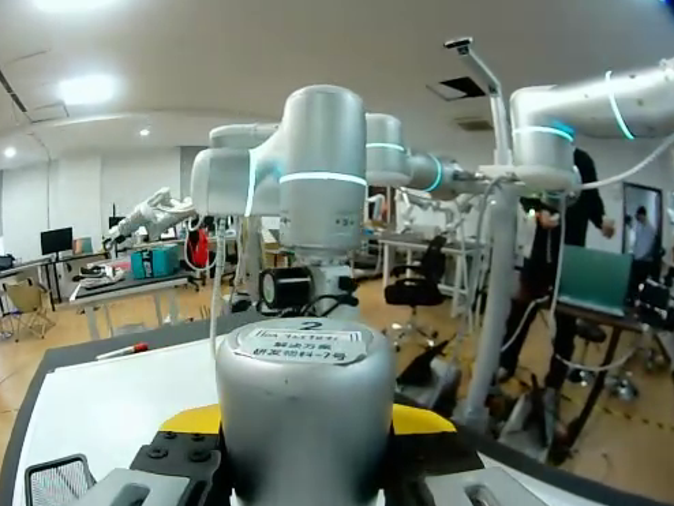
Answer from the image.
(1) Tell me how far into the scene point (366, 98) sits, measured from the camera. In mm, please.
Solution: roughly 3434 millimetres
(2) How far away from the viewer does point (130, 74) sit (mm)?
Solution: roughly 1947 millimetres
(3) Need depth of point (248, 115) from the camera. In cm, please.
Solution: roughly 385.0 centimetres
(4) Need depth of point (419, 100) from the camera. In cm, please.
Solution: roughly 334.3 centimetres
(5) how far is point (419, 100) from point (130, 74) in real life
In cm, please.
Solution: roughly 342.2 centimetres
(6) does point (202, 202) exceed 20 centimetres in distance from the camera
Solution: yes
